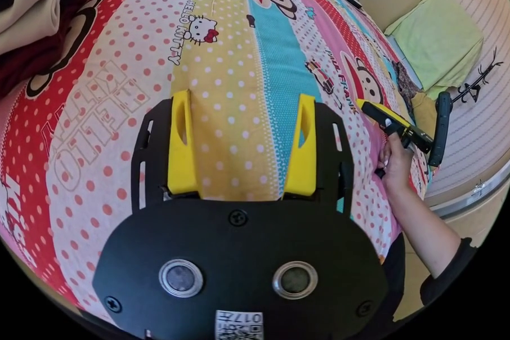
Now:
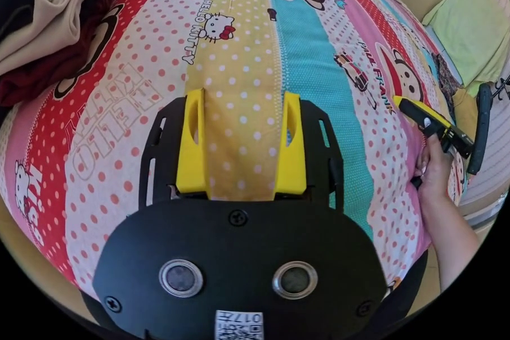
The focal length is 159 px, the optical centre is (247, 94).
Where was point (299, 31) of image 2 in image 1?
[275, 39]
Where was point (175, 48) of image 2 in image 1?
[161, 48]
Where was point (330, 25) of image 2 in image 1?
[301, 34]
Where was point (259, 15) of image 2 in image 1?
[239, 21]
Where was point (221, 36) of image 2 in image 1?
[205, 39]
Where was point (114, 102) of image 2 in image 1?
[97, 102]
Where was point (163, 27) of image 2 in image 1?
[147, 25]
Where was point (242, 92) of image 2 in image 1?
[228, 92]
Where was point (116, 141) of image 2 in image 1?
[103, 145]
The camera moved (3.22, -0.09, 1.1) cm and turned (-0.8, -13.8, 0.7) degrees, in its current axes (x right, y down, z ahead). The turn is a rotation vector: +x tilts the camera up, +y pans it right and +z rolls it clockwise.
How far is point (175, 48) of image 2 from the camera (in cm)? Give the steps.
Same point in image 1: (161, 48)
Lens distortion: too large to triangulate
Depth by eye ≈ 21.2 cm
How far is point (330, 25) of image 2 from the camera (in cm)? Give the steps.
Same point in image 1: (301, 34)
Lens distortion: too large to triangulate
Depth by eye ≈ 33.7 cm
